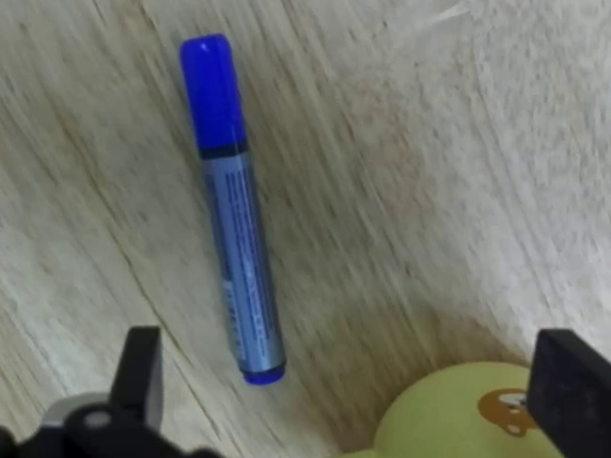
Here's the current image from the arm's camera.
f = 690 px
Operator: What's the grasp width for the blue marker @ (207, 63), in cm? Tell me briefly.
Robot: The blue marker @ (207, 63) measures 1.7 cm across.
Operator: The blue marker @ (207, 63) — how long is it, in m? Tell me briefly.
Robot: Judging from the image, the blue marker @ (207, 63) is about 0.127 m long.
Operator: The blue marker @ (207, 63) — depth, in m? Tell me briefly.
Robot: Relative to the camera, the blue marker @ (207, 63) sits at a depth of 0.226 m.
